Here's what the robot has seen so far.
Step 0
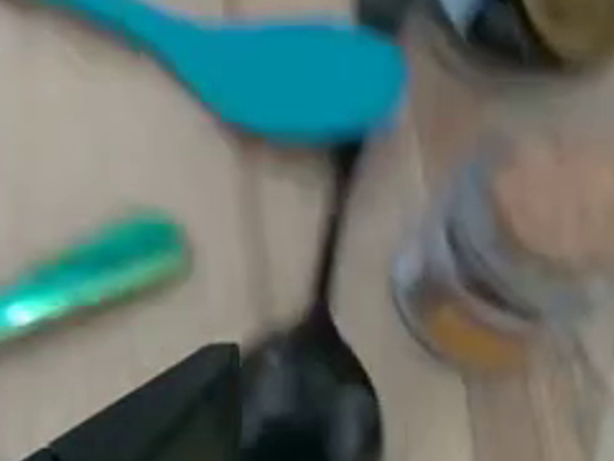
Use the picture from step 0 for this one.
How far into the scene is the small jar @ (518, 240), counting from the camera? 14 cm.
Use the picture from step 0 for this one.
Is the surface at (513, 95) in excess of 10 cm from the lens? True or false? True.
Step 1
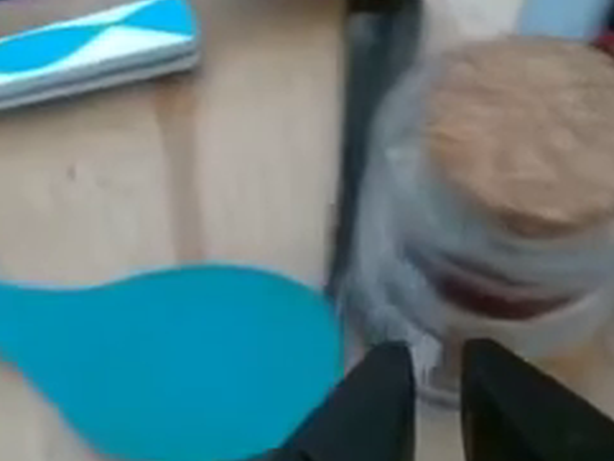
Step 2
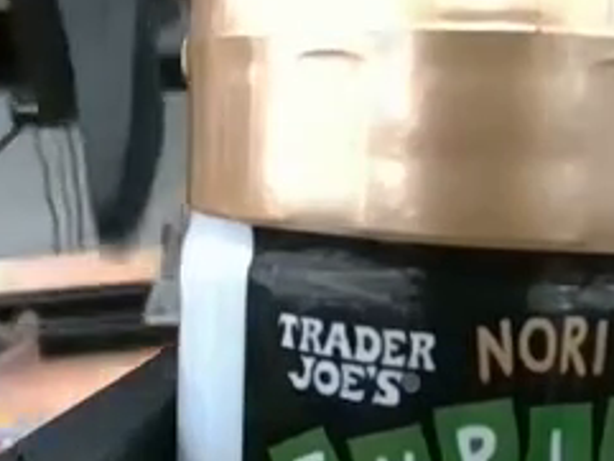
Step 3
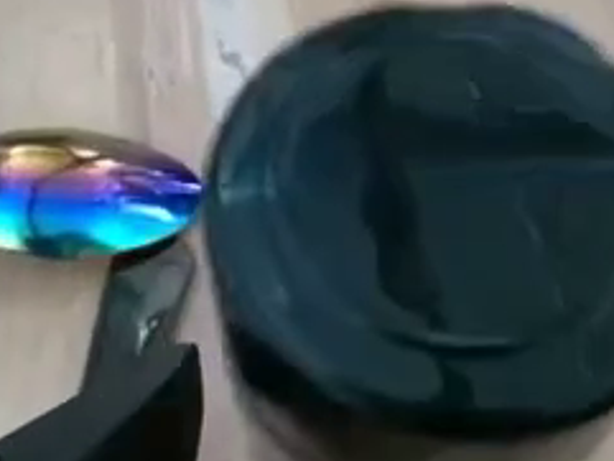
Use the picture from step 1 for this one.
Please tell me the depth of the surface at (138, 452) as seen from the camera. 13 cm.
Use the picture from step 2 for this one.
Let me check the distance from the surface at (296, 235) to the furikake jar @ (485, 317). 2 cm.
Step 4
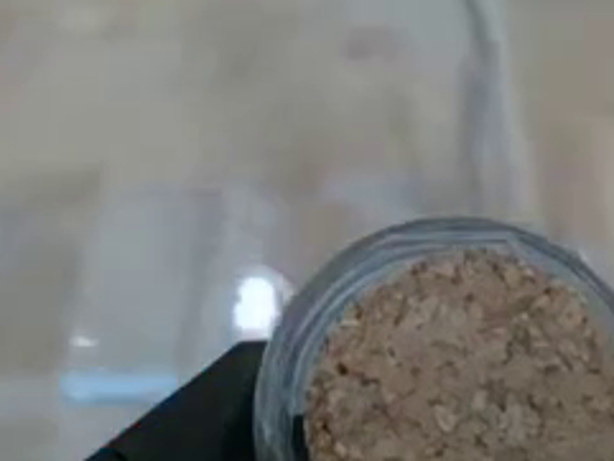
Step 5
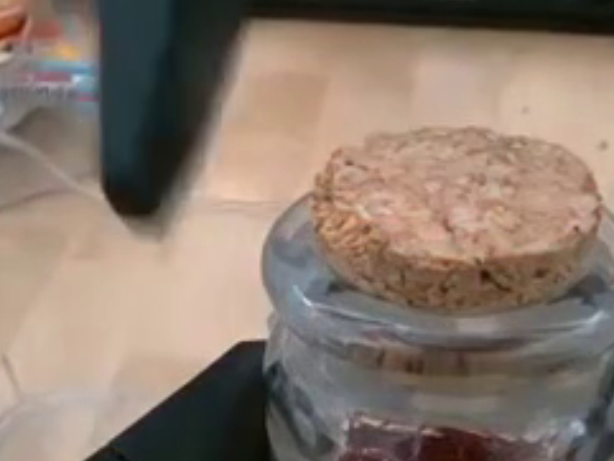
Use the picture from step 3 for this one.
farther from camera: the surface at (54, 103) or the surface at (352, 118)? The surface at (54, 103).
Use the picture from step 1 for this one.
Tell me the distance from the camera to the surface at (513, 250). 10 cm.
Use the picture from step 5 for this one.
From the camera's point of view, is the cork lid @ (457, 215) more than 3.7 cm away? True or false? True.
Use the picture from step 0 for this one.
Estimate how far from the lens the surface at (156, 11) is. 20 cm.
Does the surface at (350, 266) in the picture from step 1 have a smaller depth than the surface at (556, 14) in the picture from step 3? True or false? True.
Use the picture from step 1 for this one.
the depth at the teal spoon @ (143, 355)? 14 cm.
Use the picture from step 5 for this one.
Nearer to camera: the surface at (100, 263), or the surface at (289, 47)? The surface at (100, 263).
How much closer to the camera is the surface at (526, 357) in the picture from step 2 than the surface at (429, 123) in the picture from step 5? 37 cm.
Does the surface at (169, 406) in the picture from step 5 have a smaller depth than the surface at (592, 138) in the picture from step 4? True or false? True.
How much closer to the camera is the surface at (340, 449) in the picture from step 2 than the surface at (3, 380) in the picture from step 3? 10 cm.
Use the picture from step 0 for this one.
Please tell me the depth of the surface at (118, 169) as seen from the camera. 19 cm.
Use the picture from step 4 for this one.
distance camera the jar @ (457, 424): 7 cm.
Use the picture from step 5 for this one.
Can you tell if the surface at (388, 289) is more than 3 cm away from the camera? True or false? True.
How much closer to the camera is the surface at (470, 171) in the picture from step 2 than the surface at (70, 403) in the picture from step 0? 11 cm.
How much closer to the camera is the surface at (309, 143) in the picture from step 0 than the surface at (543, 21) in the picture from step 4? 19 cm.
